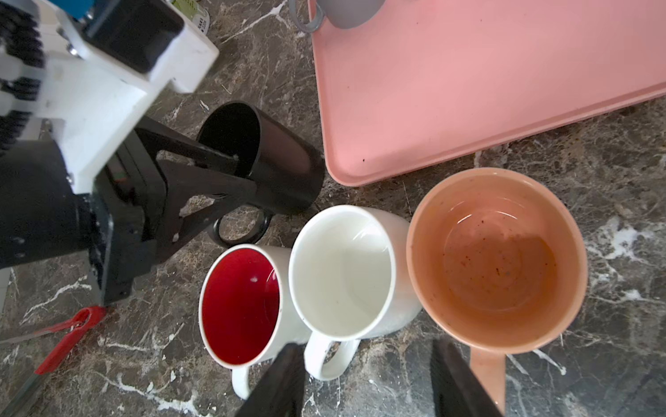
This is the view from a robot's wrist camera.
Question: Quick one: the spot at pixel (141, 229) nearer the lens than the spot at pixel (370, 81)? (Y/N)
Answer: Y

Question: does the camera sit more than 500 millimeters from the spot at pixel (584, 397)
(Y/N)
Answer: N

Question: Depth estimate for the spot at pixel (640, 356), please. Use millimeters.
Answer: about 179 millimeters

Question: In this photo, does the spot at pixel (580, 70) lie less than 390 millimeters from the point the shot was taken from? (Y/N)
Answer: Y

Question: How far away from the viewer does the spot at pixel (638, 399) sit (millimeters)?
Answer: about 177 millimeters

